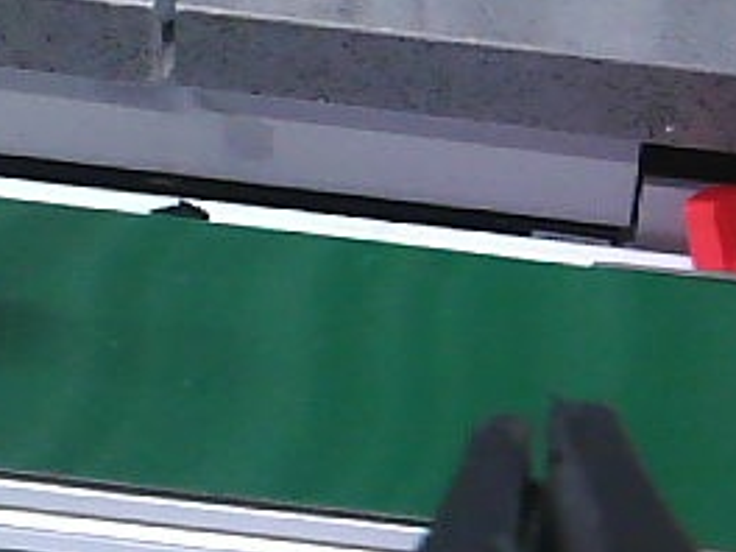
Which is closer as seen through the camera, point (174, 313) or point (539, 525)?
point (539, 525)

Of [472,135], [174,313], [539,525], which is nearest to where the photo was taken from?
[539,525]

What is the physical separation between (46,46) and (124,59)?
0.036 meters

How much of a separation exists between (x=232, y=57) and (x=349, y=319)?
241 mm

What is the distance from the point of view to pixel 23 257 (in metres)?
0.451

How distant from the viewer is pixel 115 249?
1.501 feet

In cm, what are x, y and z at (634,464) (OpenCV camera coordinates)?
(1.9, 1.4, 10.0)

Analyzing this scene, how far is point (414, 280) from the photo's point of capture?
0.449 meters

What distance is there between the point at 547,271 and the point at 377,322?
0.068 metres

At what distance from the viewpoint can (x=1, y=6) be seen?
63.5cm

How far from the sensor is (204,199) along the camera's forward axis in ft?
2.229

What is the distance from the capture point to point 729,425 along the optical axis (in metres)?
0.378

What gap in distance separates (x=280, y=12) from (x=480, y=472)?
544 mm

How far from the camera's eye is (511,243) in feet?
2.101

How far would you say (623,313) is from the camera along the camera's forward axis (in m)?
0.434

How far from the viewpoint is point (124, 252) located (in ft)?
1.495

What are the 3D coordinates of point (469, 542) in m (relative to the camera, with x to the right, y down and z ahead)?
(0.007, 0.017, 0.092)

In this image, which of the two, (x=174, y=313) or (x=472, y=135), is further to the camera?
(x=472, y=135)

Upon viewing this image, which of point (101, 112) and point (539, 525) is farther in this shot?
point (101, 112)

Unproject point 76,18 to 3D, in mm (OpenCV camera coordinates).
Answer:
(-130, -116, 631)

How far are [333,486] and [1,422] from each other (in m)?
0.087

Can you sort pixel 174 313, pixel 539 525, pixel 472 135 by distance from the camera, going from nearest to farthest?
pixel 539 525 → pixel 174 313 → pixel 472 135

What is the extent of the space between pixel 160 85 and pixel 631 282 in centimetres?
28.4
